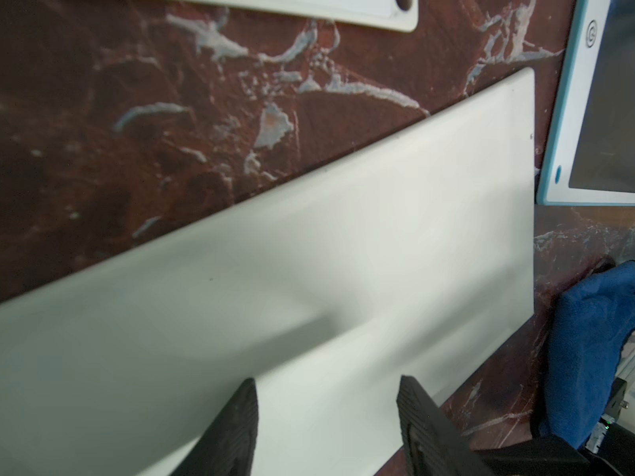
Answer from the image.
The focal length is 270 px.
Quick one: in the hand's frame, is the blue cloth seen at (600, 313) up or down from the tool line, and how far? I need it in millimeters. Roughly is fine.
65 down
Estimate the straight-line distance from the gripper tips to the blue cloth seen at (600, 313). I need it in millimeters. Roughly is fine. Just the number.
260
